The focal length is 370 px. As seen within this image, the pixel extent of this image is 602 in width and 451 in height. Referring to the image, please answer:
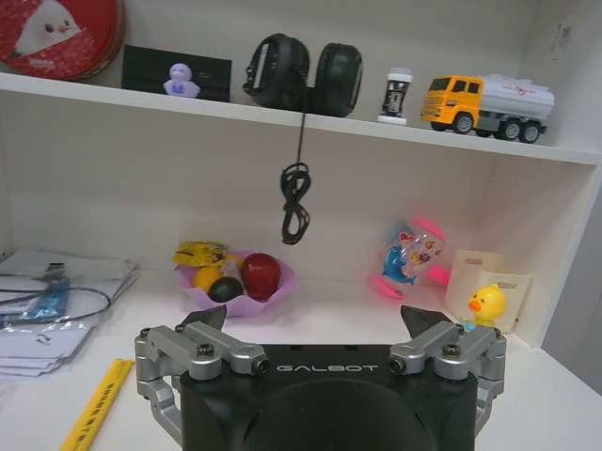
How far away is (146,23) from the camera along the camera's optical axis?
625 millimetres

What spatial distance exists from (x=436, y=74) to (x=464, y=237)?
0.358 metres

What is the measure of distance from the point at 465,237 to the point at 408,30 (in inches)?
17.84

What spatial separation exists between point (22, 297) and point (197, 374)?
0.560 m

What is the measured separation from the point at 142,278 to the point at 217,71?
0.412 m

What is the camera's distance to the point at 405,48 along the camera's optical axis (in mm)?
694

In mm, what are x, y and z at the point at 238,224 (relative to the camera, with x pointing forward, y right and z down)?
(758, -119, -9)

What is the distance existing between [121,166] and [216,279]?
0.930 ft

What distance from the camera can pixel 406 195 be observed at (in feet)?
2.567

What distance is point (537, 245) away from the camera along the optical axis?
25.81 inches

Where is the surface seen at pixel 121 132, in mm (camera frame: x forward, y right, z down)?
(676, -322, -179)

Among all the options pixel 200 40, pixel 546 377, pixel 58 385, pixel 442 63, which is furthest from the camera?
pixel 442 63

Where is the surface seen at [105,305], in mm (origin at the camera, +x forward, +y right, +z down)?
(573, -298, 121)

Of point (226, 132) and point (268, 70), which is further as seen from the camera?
point (226, 132)

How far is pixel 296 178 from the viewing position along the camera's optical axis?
0.453 meters

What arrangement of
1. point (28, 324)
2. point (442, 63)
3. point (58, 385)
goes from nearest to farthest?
point (58, 385) → point (28, 324) → point (442, 63)

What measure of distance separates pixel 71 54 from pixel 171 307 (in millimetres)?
432

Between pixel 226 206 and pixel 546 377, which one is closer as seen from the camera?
pixel 546 377

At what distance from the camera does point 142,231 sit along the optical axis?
0.740 m

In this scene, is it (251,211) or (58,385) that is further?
(251,211)

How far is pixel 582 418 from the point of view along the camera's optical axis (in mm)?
493

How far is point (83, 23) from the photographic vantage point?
55.0 centimetres

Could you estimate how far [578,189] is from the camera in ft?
1.922
